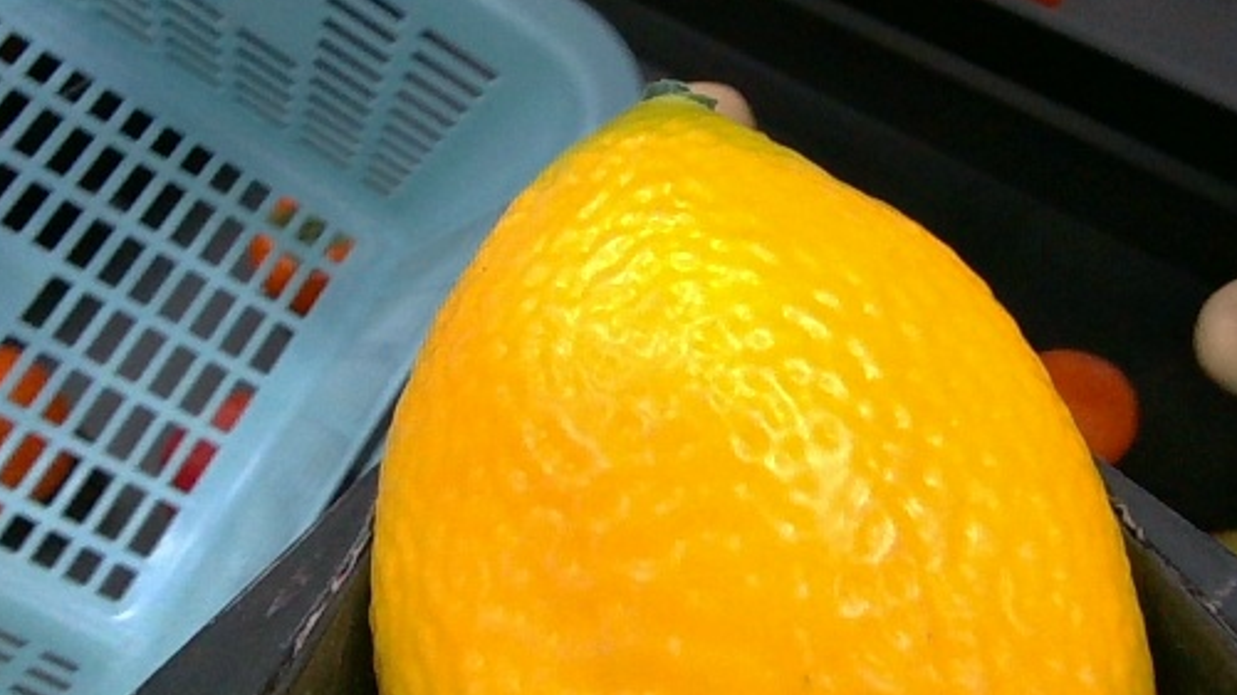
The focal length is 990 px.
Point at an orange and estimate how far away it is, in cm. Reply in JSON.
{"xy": [750, 567], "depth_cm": 6.2}
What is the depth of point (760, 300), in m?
0.069
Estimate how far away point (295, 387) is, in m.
0.412
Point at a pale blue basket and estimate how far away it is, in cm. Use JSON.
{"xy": [164, 13], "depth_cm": 35.3}
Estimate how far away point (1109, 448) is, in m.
0.558
